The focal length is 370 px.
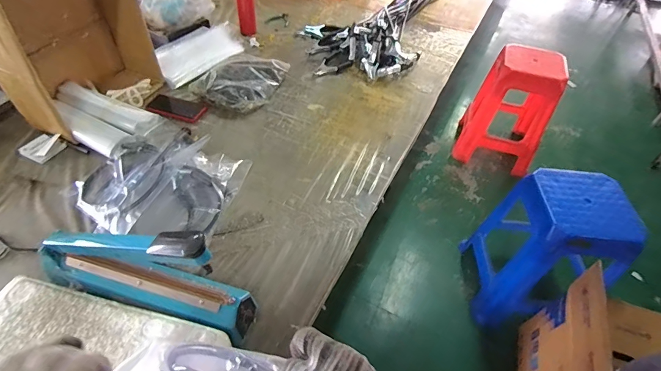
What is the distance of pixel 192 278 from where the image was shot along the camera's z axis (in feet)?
2.079

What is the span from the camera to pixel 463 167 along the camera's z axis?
210.7 cm

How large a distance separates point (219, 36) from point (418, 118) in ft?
2.384

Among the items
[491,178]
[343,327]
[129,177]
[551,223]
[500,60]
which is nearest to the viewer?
[129,177]

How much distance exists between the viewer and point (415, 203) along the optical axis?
1.890m

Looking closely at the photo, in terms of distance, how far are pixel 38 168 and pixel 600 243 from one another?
157.3cm

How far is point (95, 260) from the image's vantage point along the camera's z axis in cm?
60.6

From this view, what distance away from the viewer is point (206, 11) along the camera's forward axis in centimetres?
136.0

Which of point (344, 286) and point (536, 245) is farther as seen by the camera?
point (344, 286)

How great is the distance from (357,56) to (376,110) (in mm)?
254

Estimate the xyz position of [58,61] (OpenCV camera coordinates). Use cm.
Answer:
(-73.2, -33.2, 96.9)

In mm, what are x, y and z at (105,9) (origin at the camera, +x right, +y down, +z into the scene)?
(-619, -485, 1003)

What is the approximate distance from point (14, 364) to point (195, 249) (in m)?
0.233

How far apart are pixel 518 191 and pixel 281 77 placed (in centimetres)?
93.4

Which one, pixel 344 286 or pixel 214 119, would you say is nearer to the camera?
pixel 214 119

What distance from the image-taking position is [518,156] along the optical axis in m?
1.982

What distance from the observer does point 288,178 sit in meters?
0.901

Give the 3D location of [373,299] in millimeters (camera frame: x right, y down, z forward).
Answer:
(174, 464, 1498)

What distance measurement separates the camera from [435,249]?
1.706 m

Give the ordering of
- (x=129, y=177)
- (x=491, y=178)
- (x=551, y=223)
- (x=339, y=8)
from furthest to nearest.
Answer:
(x=491, y=178), (x=339, y=8), (x=551, y=223), (x=129, y=177)

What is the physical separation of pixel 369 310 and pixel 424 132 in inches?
51.18

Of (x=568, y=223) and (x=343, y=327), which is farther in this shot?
(x=343, y=327)

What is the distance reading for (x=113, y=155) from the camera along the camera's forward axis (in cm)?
87.4
